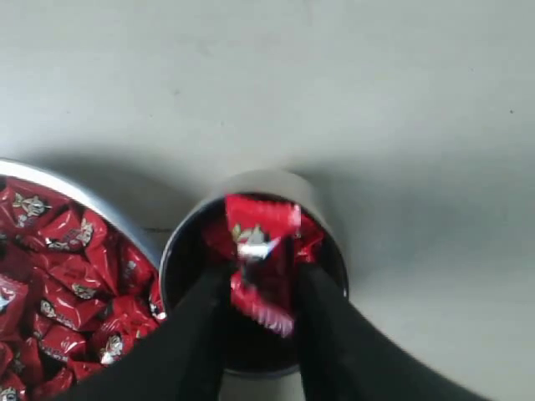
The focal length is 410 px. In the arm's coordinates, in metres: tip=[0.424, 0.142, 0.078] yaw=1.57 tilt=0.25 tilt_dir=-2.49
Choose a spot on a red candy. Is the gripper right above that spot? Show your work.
Red candy: pixel (62, 342)
Spot straight below the gripper: (264, 292)
Gap right in the image ~ -0.117 m
Gap up in the image ~ -0.071 m
Image right, in the arm's axes = (cos(yaw), sin(yaw)) = (cos(1.57), sin(1.57)) = (0.001, 1.000)
Image up, in the arm's axes = (-sin(yaw), cos(yaw)) = (-1.000, 0.001)
Move = gap right * image right + gap up * image up = -0.117 * (0.001, 1.000) + (-0.071) * (-1.000, 0.001) = (0.071, -0.117) m
New position = tip + move = (0.424, 0.142) + (0.071, -0.117) = (0.495, 0.025) m
Distance to move = sqrt(0.071**2 + (-0.117)**2) = 0.137 m
Lined up (within 0.02 m)? 0.137 >= 0.02, so no
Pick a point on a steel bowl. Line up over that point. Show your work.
Steel bowl: pixel (259, 354)
Spot straight below the gripper: (264, 292)
Gap right in the image ~ -0.004 m
Gap up in the image ~ -0.036 m
Image right, in the arm's axes = (cos(yaw), sin(yaw)) = (cos(1.57), sin(1.57)) = (0.001, 1.000)
Image up, in the arm's axes = (-sin(yaw), cos(yaw)) = (-1.000, 0.001)
Move = gap right * image right + gap up * image up = -0.004 * (0.001, 1.000) + (-0.036) * (-1.000, 0.001) = (0.036, -0.004) m
New position = tip + move = (0.424, 0.142) + (0.036, -0.004) = (0.460, 0.138) m
Distance to move = sqrt(0.036**2 + (-0.004)**2) = 0.036 m
Lined up already (within 0.02 m)? 0.036 >= 0.02, so no
